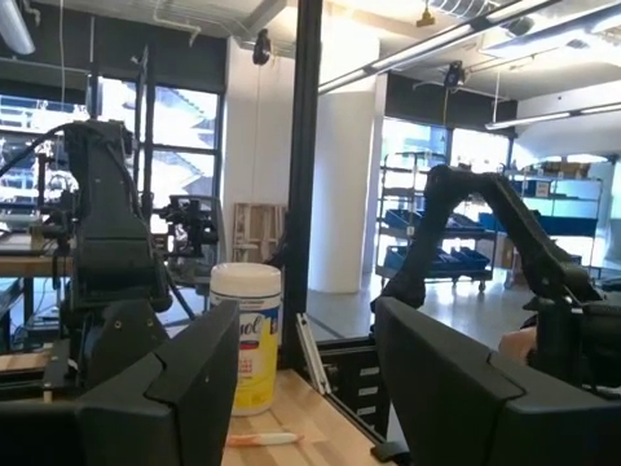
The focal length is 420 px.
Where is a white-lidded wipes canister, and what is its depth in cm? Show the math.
Position in the image: (243, 282)
Opposite edges: (241, 415), (246, 263)
Size in the image = sqrt((246 - 241)**2 + (415 - 263)**2) = 152 px
Real size ~ 22.1 cm
Distance = focal length * real size / size in the image = 420 * 22.1 / 152 = 61.1 cm
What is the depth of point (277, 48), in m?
4.738
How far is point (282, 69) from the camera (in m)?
5.021
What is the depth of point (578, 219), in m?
5.345
